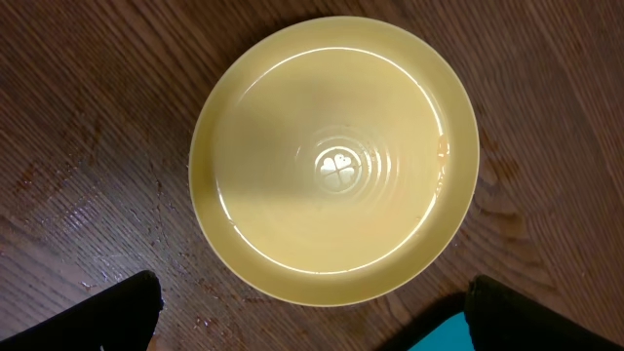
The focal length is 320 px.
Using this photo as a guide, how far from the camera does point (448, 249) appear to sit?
262mm

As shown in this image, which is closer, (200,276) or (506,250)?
(200,276)

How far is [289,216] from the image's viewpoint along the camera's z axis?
22.5cm

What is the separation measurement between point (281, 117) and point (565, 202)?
25.6 centimetres

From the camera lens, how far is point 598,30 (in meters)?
0.240

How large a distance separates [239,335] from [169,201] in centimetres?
12.0

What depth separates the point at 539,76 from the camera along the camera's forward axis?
9.46 inches

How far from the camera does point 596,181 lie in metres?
0.273

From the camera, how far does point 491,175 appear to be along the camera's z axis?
25.3 cm

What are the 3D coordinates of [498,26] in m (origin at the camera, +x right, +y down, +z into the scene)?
(0.133, -0.108, 0.225)

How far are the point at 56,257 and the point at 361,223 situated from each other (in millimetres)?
209

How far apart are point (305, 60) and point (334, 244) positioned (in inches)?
5.11

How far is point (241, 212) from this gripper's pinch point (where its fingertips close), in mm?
131

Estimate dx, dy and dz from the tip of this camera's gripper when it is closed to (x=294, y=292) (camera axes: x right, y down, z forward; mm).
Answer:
(-13, 47, 127)

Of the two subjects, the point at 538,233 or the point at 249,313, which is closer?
the point at 249,313

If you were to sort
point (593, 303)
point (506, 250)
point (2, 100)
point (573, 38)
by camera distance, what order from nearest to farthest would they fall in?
point (2, 100) → point (573, 38) → point (506, 250) → point (593, 303)

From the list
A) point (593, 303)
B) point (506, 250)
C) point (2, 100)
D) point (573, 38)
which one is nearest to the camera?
point (2, 100)

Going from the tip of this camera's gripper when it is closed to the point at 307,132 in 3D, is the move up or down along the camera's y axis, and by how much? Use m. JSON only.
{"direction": "up", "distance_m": 0.064}

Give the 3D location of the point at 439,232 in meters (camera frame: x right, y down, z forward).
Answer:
(0.091, 0.041, 0.231)

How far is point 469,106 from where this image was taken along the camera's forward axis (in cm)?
20.1

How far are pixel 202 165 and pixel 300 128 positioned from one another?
0.220 ft

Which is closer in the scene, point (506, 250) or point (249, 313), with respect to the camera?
point (249, 313)

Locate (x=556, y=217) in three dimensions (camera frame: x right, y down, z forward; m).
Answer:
(0.212, 0.036, 0.275)

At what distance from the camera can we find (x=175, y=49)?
0.192 metres

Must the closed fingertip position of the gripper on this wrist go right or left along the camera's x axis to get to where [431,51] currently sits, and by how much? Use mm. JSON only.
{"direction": "right", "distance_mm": 71}

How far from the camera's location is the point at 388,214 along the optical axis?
23.7 cm

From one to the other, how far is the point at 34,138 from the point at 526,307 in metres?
0.254
